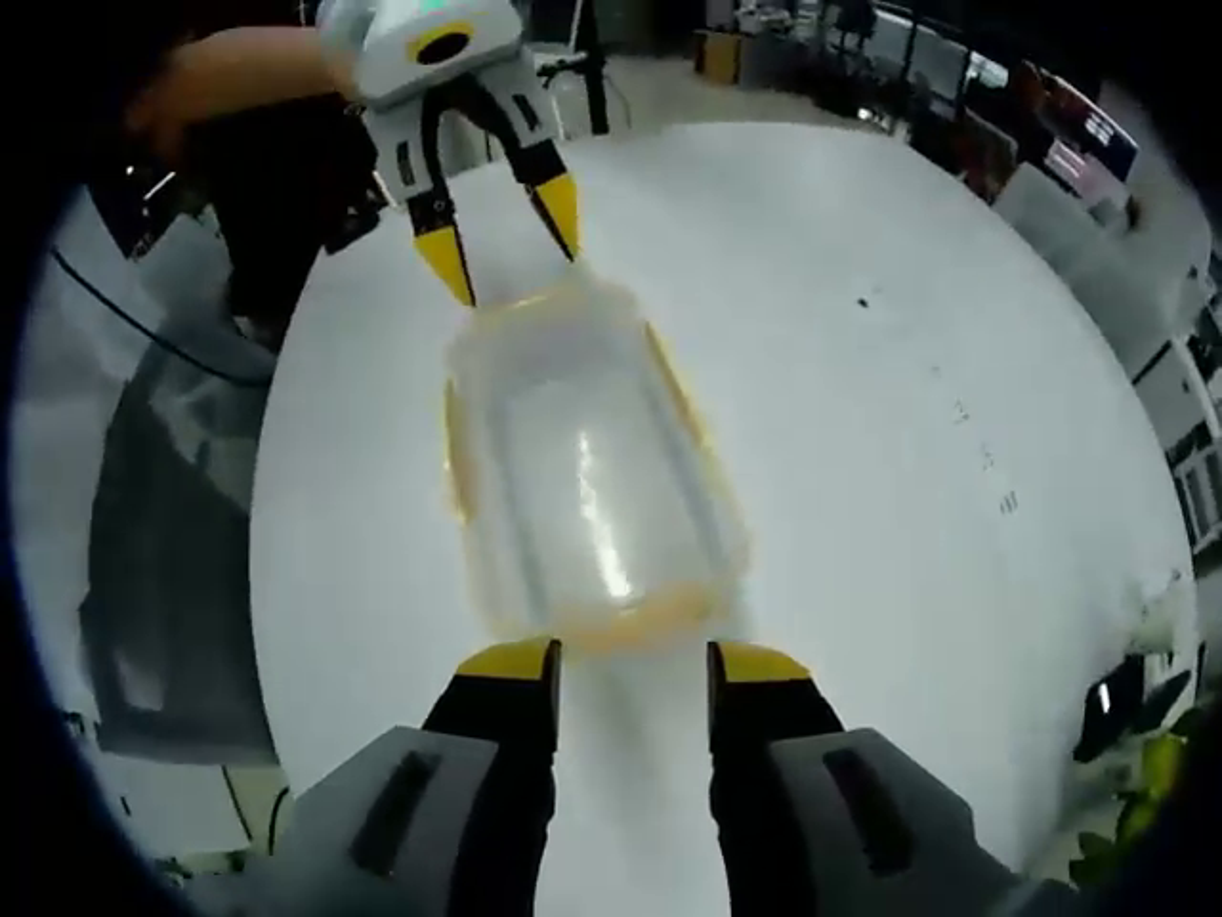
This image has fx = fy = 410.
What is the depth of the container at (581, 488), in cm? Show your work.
Actual span ≈ 16.0 cm
Edge pixels: (459, 517), (700, 420)
Apparent span = √((700 − 459)² + (517 − 420)²) = 260 px
Depth = focal length × actual span / apparent span = 410 × 16.0 / 260 = 25.2 cm
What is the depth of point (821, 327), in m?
0.275
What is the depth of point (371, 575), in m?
0.219
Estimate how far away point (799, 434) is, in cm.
23.8
